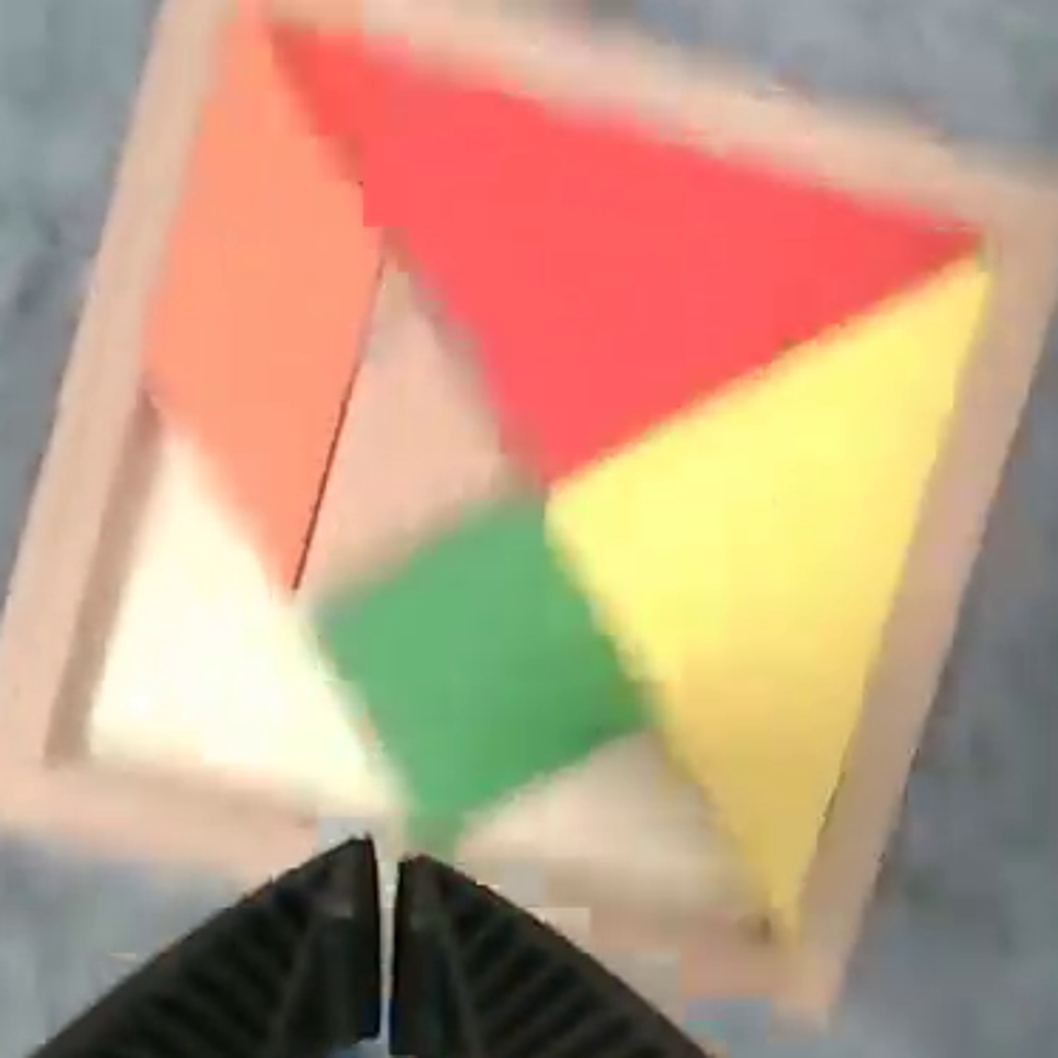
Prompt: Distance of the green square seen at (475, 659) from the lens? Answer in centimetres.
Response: roughly 17.3 centimetres

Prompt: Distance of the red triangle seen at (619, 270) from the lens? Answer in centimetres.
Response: roughly 17.2 centimetres

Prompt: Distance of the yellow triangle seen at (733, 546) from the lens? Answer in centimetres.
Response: roughly 17.5 centimetres

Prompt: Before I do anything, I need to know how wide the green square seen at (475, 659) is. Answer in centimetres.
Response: roughly 3.3 centimetres

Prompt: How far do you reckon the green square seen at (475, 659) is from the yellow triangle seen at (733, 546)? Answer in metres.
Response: roughly 0.039 metres

